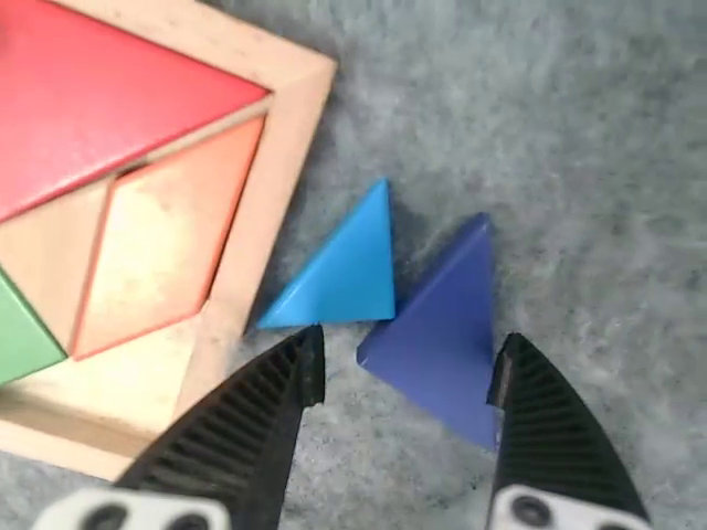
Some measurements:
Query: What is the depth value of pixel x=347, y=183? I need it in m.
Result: ~0.115 metres.
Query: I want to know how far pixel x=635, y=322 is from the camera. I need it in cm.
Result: ~12.8 centimetres.
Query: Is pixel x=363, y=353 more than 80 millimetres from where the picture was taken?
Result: Yep.
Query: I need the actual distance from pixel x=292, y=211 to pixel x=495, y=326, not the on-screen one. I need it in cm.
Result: ~5.9 centimetres.
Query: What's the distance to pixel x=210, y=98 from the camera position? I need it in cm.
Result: ~10.0 centimetres.
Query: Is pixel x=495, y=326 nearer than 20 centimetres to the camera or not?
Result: Yep.
